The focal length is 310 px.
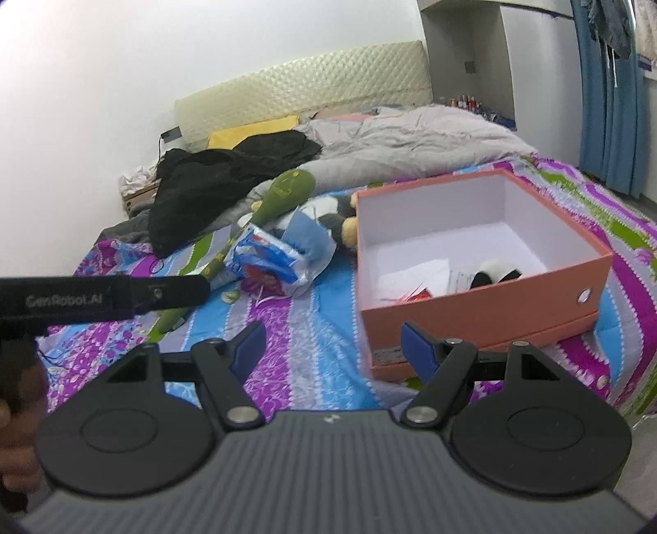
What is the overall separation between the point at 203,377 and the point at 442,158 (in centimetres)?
89.5

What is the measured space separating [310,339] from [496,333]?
0.830ft

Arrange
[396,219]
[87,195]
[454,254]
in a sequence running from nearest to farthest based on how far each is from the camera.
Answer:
[454,254] < [396,219] < [87,195]

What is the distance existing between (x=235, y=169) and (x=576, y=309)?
0.870m

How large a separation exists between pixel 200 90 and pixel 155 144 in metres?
0.558

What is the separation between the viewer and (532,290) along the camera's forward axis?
0.875 ft

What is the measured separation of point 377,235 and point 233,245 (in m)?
0.285

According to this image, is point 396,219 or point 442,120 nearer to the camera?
point 396,219

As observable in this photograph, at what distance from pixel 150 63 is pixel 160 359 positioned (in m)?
2.565

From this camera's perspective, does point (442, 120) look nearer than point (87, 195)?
Yes

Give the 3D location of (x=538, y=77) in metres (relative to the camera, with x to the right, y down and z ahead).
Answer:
(1.360, -1.186, 1.436)

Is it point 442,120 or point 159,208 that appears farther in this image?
point 442,120

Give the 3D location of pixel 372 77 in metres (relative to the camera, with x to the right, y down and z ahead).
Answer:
(0.258, -1.207, 1.826)

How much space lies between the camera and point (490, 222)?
0.582m

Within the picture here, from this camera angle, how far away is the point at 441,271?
1.534ft

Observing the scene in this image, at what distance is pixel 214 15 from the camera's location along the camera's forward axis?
1.576 m

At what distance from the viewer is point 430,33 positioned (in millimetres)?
1670

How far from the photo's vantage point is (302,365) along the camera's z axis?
387 mm

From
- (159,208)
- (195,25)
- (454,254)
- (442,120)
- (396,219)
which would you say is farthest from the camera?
(195,25)

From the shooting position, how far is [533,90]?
1492 millimetres

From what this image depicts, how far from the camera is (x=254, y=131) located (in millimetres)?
1859

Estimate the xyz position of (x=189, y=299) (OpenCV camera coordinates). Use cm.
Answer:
(-8.3, 2.5, 15.9)

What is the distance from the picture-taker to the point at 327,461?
0.044m
